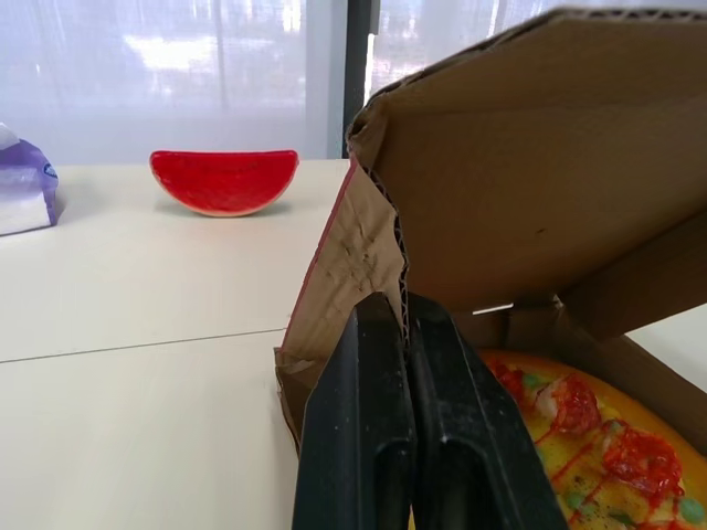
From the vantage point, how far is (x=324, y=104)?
30.92 inches

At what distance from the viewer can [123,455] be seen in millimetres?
196

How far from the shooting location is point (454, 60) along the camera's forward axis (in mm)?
63

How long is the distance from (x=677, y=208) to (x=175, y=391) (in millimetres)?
252

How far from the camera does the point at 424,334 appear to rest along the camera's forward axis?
73 millimetres

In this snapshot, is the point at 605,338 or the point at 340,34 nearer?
the point at 605,338

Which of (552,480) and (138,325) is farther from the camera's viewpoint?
(138,325)

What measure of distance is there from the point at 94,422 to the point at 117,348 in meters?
0.058

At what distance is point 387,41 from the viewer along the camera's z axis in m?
0.777

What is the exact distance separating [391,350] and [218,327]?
234 mm

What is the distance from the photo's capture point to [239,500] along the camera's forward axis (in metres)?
0.182

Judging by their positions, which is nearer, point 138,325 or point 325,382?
point 325,382

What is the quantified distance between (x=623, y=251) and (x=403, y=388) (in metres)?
0.194

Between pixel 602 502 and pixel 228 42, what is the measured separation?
75.0 cm

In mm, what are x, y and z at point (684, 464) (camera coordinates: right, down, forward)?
(140, 84, 185)

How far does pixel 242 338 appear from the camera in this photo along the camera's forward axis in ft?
0.900

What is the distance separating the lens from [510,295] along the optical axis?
238 millimetres

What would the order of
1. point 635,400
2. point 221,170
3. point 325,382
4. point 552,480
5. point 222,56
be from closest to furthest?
point 325,382 < point 552,480 < point 635,400 < point 221,170 < point 222,56

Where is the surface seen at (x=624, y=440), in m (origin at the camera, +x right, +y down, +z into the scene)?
(0.119, 0.077, 0.192)

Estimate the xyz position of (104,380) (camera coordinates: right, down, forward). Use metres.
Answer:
(-0.136, 0.062, 0.235)

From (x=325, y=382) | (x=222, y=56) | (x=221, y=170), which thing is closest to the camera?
(x=325, y=382)

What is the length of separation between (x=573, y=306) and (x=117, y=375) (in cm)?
25.8

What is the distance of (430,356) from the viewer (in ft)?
0.225
